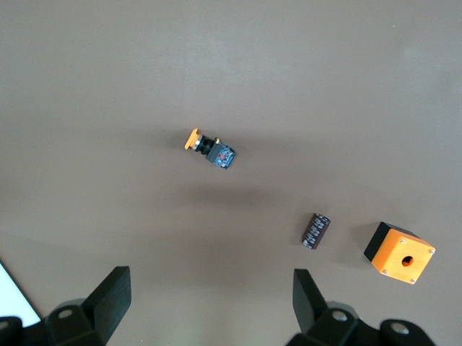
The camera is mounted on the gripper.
Q1. To spot the orange box at [399, 253] near the end of an edge-to-edge sweep of the photo, should the sweep begin at the left or right edge?
A1. left

Q2. If I tell you to grab whichever is farther right in the image, which do you take, the orange-capped button at [211, 149] or the dark cylinder at [315, 230]?
A2. the dark cylinder

Q3. In a 1x2 grid whose cells are indexed by increasing x, which cell contains the dark cylinder at [315, 230], column 0 or column 1?
A3. column 1

